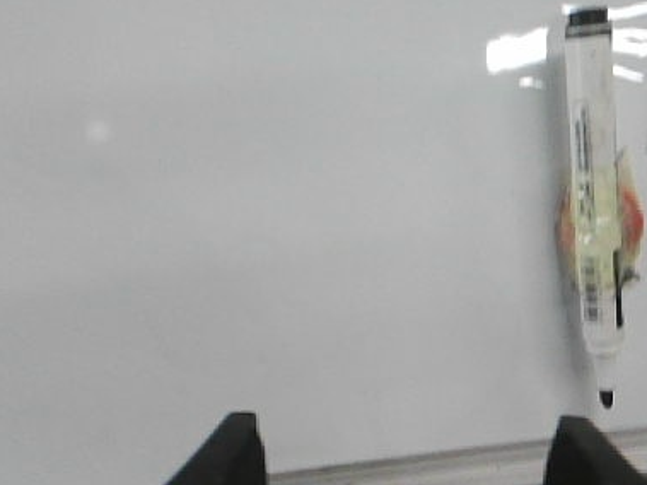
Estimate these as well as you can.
Input: what is distance of the point at (43,280) to the camera
Tell me briefly.
Output: Maybe 33.1 cm.
Input: how far away is the point at (260,298) from the camera in this shot
Answer in a sentence.
Output: It's roughly 32.2 cm from the lens.
Input: Check whether the distance from the camera to the point at (28,193) is below 80 cm.
Output: yes
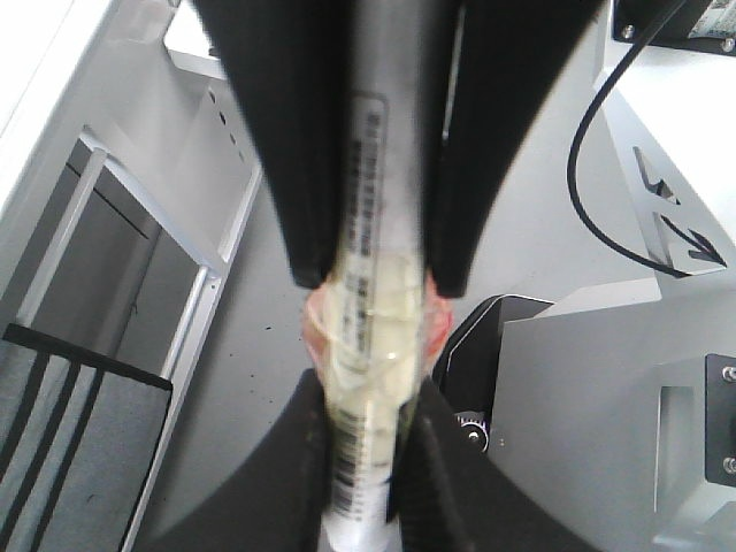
Input: what is distance of the point at (512,464) to the camera
Tell me briefly.
Output: Maybe 74.1 cm.
Input: how far away is the point at (719,445) from the camera in this shot
Answer in a sentence.
Output: It's roughly 28.8 cm from the lens.
Input: Check whether the distance from the camera to the point at (583,401) is below 100 cm.
Output: yes
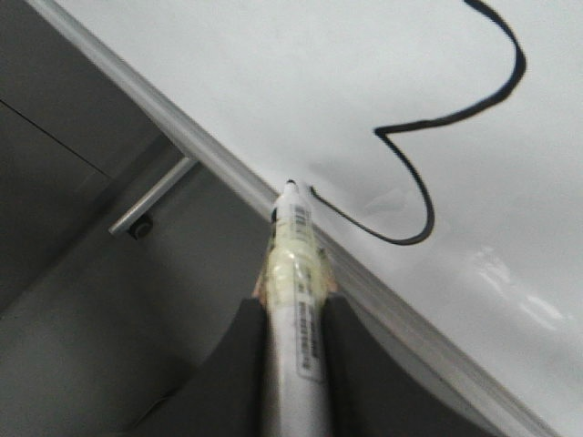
Input: what is distance of the point at (293,195) to the camera
Tell me briefly.
Output: Maybe 16.0 cm.
Input: how far away is the point at (97,270) from the camera in this shot
Answer in a sentence.
Output: It's roughly 117.4 cm from the lens.
Input: Check whether the distance from the camera to the point at (566,80) is below 20 cm.
Output: yes
